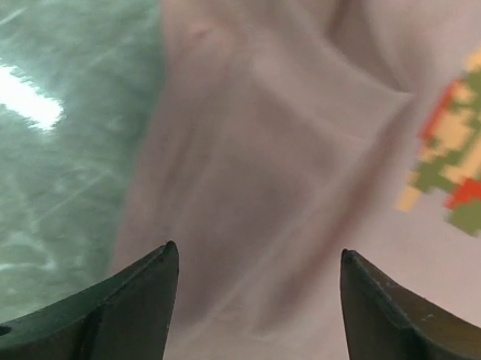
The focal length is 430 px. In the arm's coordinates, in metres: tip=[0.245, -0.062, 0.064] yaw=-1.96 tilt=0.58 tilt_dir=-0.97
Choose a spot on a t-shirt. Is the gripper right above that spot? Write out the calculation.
T-shirt: pixel (410, 103)
Spot straight below the gripper: (224, 202)
Gap right in the image ≈ 0.090 m
Gap up in the image ≈ 0.040 m
Image right, in the arm's axes = (cos(yaw), sin(yaw)) = (cos(-1.96), sin(-1.96)) = (-0.379, -0.925)
Image up, in the arm's axes = (-sin(yaw), cos(yaw)) = (0.925, -0.379)
Move = gap right * image right + gap up * image up = 0.090 * (-0.379, -0.925) + 0.040 * (0.925, -0.379) = (0.003, -0.098) m
Target = tip + move = (0.245, -0.062) + (0.003, -0.098) = (0.248, -0.160) m
Distance to move = sqrt(0.003^2 + (-0.098)^2) = 0.098 m
Lined up (within 0.02 m)? 0.098 >= 0.02, so no
